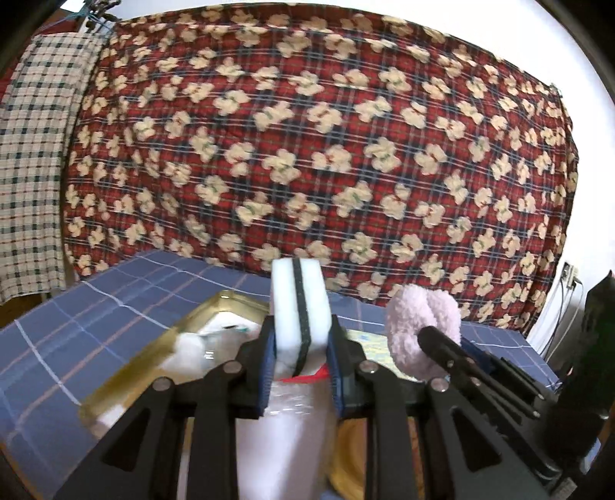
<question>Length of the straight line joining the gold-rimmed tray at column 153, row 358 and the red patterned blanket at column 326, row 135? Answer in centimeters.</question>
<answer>Looks like 46.6 cm.</answer>
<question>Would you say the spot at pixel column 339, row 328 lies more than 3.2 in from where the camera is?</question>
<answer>Yes</answer>
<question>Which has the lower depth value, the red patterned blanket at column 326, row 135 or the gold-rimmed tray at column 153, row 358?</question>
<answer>The gold-rimmed tray is closest.</answer>
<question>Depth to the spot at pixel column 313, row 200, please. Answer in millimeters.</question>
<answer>Roughly 464 mm.</answer>
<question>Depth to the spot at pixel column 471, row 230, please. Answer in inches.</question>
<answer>Maybe 18.3 in.</answer>
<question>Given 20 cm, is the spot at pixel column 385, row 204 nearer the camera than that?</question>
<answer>No</answer>
